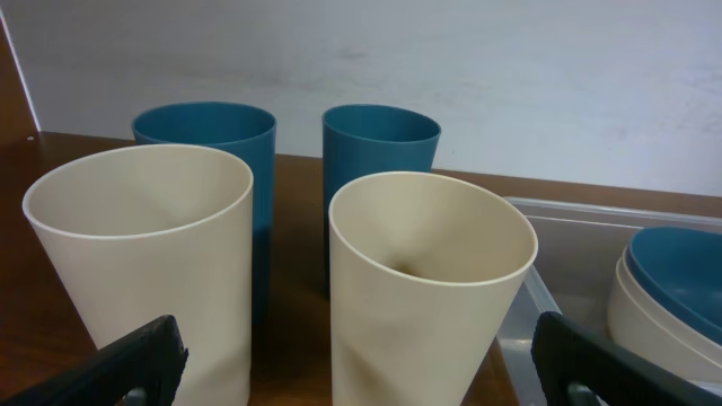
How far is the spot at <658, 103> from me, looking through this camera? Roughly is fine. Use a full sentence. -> Along the camera's viewing axis, the spot at <658, 103> is 58 centimeters out.
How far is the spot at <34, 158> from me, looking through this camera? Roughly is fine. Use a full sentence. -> Along the camera's viewing axis, the spot at <34, 158> is 53 centimeters out.
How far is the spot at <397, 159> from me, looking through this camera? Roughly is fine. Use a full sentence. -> Along the camera's viewing axis, the spot at <397, 159> is 26 centimeters out.
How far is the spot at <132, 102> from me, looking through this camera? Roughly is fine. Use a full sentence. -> Along the camera's viewing axis, the spot at <132, 102> is 61 centimeters out.
